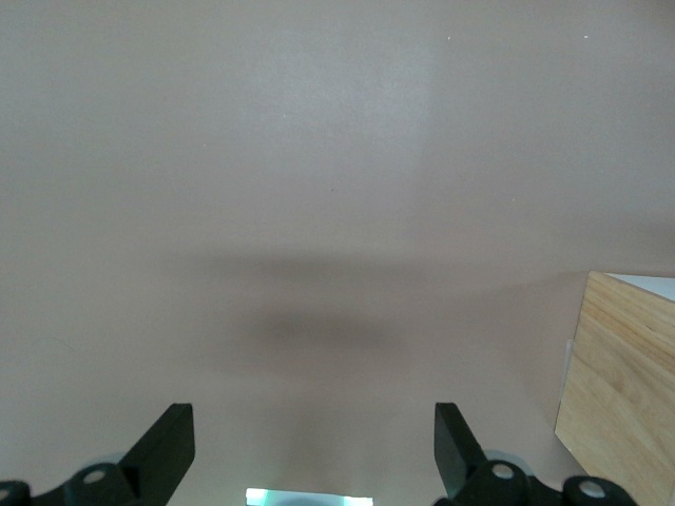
Range to the box at column 621, row 380?

Around 49.5 centimetres

How far off is the spot at pixel column 478, row 293 from whoever took this picture?

Around 56.7 centimetres

Measure the straight-line distance from the box at column 621, row 380 to the spot at pixel column 392, row 335.

Around 28.6 centimetres

Give the depth of the spot at pixel column 311, row 114 relative to the camera.

Around 50.5 centimetres

Say the depth of the spot at pixel column 436, row 275.

Around 56.0 centimetres

the depth at the spot at pixel column 392, row 335?

Around 58.1 centimetres

Find the depth of the spot at pixel column 634, row 290.

Around 48.5 centimetres

Compute the depth of the spot at pixel column 317, row 271 in camera coordinates.

Around 55.6 centimetres

